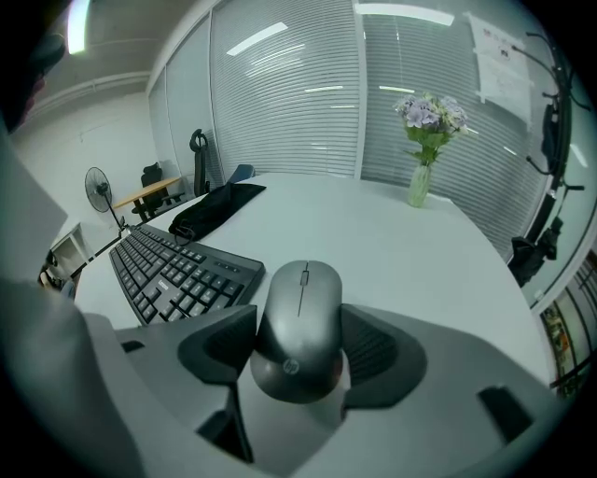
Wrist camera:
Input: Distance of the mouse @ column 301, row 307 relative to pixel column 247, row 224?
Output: 9.6 in
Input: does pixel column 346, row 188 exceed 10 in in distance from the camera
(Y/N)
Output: Y
